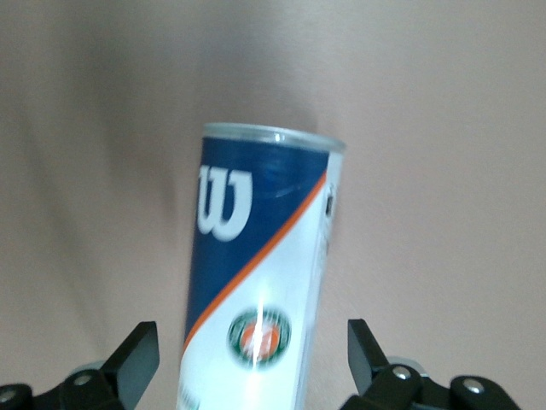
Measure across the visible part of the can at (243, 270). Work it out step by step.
Actual span ~ 6.5 cm
Opposite edges: (191, 264), (321, 279)
Apparent span = sqrt((321 - 191)**2 + (279 - 264)**2) = 131 px
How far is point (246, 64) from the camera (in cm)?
22.1
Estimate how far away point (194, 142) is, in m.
0.223
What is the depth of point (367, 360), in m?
0.117
